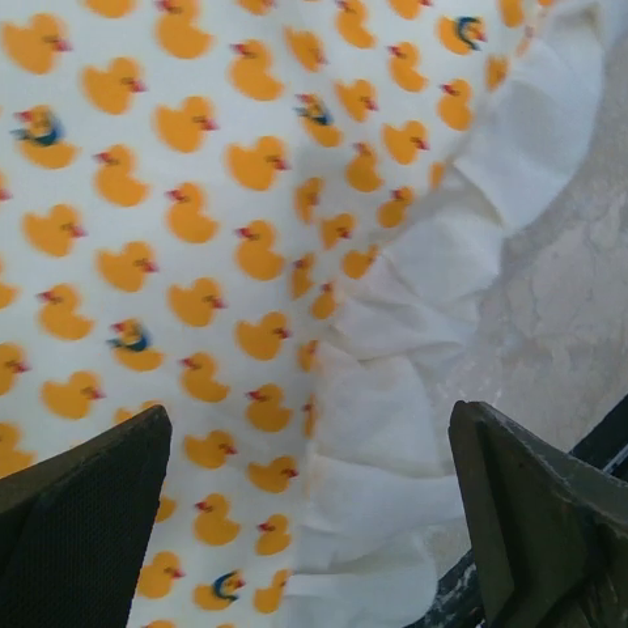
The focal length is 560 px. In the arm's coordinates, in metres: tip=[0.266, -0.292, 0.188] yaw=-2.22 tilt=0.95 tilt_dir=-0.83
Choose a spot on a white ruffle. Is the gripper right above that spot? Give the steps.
White ruffle: pixel (381, 484)
Going straight down, the gripper lands at: (292, 401)
Error right in the picture ≈ 0.037 m
Error up in the picture ≈ -0.034 m
Picture right, in the arm's axes = (cos(yaw), sin(yaw)) = (cos(-2.22), sin(-2.22)) = (-0.605, -0.797)
Picture up, in the arm's axes = (-sin(yaw), cos(yaw)) = (0.797, -0.605)
Move = error right · picture right + error up · picture up = 0.037 · (-0.605, -0.797) + (-0.034) · (0.797, -0.605) = (-0.049, -0.009) m
Goal = tip + move = (0.266, -0.292) + (-0.049, -0.009) = (0.217, -0.301) m
Length of the move = √((-0.049)² + (-0.009)²) = 0.050 m
Lined up (within 0.02 m)? 0.050 ≥ 0.02, so no
